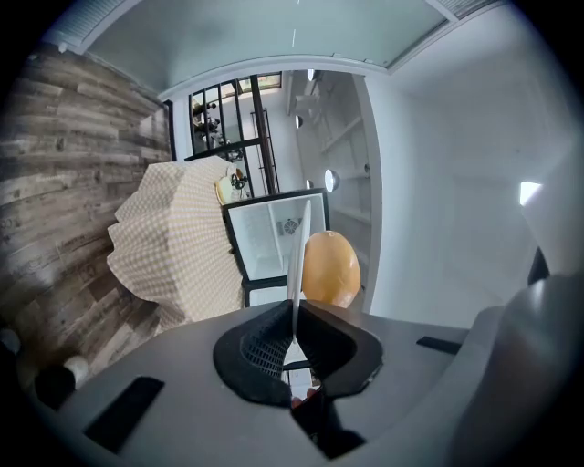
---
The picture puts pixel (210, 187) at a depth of 526 mm.
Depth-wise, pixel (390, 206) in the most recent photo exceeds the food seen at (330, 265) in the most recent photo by 1337 mm.
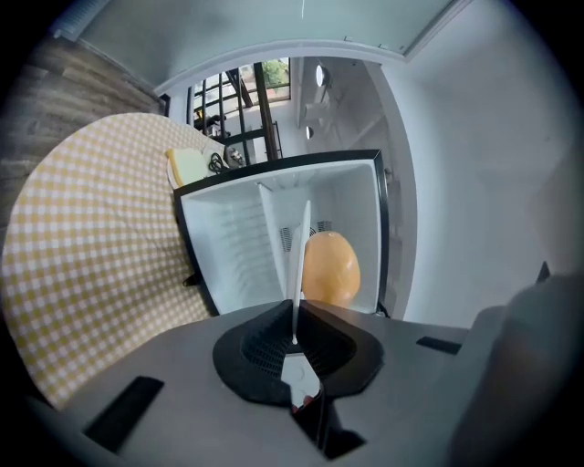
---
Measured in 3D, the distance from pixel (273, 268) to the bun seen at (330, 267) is 404 mm.
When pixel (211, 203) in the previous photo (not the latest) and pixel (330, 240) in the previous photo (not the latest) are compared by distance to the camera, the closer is pixel (330, 240) in the previous photo (not the latest).
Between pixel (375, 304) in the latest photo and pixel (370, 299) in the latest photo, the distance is 19 mm.
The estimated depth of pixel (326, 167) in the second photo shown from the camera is 249 mm.
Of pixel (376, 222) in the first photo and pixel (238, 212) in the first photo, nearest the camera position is pixel (238, 212) in the first photo.
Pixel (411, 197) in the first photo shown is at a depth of 1445 mm.
